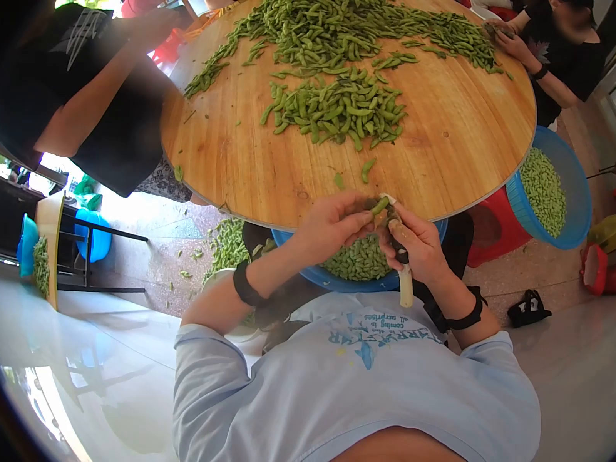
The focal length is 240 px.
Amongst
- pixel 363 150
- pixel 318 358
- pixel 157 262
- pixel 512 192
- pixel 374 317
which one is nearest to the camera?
pixel 318 358

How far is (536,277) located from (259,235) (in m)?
1.41

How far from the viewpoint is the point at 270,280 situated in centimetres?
29.9

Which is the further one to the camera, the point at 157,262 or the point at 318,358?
the point at 157,262

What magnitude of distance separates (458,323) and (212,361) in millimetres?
369

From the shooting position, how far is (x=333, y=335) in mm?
291

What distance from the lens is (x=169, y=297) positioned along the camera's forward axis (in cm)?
129.3

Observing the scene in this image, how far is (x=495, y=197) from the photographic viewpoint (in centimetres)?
59.5

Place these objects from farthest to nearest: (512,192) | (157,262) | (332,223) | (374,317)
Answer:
(157,262) → (512,192) → (374,317) → (332,223)

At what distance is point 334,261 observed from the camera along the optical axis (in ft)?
1.94

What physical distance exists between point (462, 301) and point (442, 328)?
0.344 feet

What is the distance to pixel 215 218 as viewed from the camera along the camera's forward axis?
1299 mm

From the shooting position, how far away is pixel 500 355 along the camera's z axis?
0.22 metres

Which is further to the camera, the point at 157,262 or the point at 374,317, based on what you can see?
the point at 157,262

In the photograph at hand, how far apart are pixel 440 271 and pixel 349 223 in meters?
0.14

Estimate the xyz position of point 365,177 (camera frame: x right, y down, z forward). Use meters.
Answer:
(0.094, -0.090, 0.379)

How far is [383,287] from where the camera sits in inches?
17.82

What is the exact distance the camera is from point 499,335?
25.3 centimetres

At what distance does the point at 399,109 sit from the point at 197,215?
1277 millimetres

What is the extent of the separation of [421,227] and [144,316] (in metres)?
1.77

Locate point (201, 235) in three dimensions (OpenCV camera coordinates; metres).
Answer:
(-0.631, 0.032, 1.296)

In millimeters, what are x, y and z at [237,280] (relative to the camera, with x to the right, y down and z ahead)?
(-95, 66, 305)
